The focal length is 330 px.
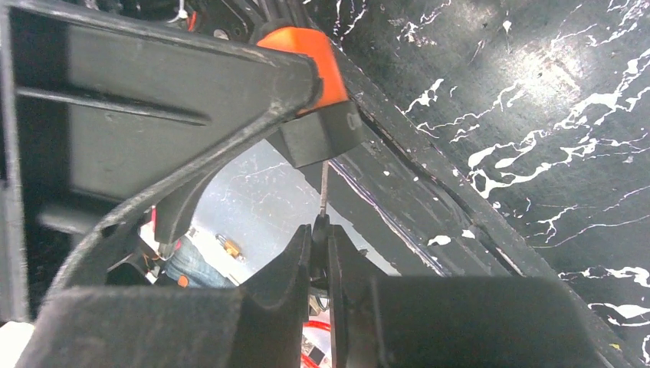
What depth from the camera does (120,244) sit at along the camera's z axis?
4.67 inches

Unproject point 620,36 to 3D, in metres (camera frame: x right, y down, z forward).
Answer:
(0.161, -0.082, 0.179)

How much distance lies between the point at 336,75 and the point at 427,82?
0.164m

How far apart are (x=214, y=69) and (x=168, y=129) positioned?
0.077 feet

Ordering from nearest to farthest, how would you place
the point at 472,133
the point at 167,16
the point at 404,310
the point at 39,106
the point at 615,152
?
1. the point at 404,310
2. the point at 39,106
3. the point at 615,152
4. the point at 472,133
5. the point at 167,16

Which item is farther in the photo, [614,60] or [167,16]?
[167,16]

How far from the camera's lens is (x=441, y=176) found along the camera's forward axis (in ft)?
0.984

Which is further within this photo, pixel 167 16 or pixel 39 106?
pixel 167 16

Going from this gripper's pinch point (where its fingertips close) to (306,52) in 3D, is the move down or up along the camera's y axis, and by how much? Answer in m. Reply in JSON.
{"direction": "up", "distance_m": 0.059}

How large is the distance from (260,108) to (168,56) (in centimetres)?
3.0

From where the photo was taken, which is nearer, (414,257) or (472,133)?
(472,133)

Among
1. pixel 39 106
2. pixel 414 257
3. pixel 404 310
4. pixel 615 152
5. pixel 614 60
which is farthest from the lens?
pixel 414 257

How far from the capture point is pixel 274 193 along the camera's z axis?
454 millimetres

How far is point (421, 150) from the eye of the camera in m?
0.293

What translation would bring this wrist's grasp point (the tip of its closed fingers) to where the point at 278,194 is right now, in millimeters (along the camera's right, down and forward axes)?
(-55, -8, 299)

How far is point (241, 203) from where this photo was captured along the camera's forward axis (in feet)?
1.714

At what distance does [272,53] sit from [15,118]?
7.1cm

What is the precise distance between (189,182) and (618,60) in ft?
0.795

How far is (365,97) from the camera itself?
0.292 metres

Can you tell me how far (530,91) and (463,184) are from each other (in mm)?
97

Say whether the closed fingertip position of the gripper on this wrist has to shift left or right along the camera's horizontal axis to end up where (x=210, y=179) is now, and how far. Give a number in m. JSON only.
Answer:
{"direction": "left", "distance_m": 0.049}

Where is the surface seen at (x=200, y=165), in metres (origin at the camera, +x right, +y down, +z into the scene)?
(-0.038, -0.007, 0.102)

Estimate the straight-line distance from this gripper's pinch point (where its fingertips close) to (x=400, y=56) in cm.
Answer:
16.8

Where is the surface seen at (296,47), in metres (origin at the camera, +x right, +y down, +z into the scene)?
(-0.009, -0.042, 0.100)

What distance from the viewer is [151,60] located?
0.095m

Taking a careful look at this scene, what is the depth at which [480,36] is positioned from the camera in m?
0.215

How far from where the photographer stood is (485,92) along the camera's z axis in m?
0.233
